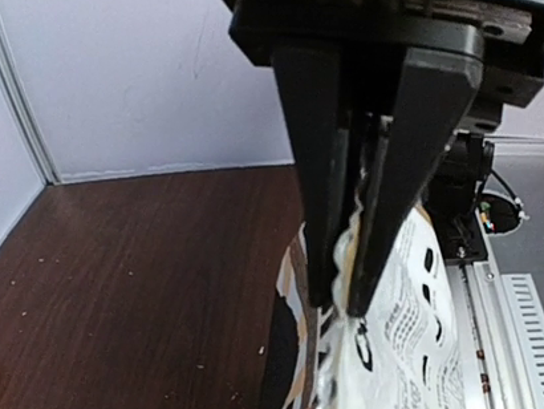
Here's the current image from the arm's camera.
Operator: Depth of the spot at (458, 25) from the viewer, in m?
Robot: 0.106
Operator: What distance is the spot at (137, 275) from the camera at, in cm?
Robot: 58.3
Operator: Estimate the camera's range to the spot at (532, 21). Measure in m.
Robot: 0.103
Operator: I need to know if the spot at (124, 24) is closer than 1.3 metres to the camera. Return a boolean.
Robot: True
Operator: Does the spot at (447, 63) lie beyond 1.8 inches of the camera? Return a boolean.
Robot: True
